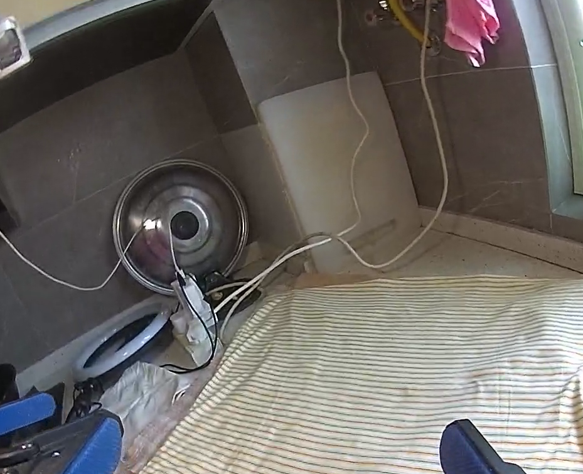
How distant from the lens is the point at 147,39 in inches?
23.82

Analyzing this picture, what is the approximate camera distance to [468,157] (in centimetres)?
64.4

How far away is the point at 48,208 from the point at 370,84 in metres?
0.712

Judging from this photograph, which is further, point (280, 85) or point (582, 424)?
point (280, 85)

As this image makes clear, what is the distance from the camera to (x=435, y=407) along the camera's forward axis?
361 millimetres

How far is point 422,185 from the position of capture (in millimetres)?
778

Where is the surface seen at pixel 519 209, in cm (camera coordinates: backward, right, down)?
(-59.2, 39.6, -6.3)

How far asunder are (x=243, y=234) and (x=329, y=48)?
0.456 meters

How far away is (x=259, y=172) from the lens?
0.764 meters

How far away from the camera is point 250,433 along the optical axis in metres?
0.407

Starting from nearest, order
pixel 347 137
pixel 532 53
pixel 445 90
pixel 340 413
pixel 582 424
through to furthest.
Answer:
pixel 582 424, pixel 340 413, pixel 532 53, pixel 445 90, pixel 347 137

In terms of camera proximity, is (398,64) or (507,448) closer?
(507,448)

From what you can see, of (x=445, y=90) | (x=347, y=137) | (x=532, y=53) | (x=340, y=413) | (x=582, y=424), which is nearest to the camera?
(x=582, y=424)

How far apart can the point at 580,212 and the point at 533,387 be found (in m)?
0.347

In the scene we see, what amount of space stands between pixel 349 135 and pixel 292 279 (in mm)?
295

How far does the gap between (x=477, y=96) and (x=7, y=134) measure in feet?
2.996

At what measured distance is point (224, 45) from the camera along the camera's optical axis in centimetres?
62.5

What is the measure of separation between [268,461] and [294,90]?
0.594 meters

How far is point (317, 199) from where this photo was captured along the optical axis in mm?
704

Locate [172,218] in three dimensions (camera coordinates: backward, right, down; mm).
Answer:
(-804, -252, -44)

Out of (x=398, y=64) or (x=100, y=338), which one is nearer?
(x=398, y=64)

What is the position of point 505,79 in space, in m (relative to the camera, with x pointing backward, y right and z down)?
(-0.500, 0.327, -0.257)

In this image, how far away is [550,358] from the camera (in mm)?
343
